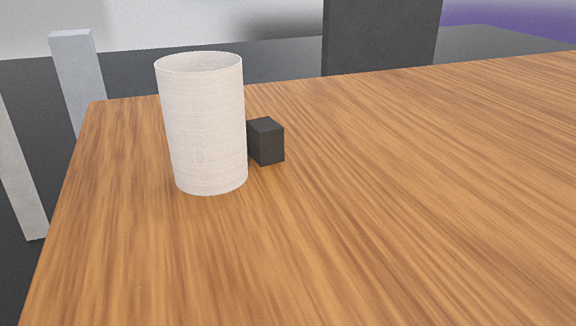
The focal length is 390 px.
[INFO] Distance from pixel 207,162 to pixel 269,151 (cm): 8.0 centimeters
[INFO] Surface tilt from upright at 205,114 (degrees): 0°
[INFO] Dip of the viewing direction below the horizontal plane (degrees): 29°
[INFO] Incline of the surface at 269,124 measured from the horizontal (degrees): 0°
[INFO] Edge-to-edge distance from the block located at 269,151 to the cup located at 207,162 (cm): 1.4 centimeters
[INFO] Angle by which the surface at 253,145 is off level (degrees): 90°
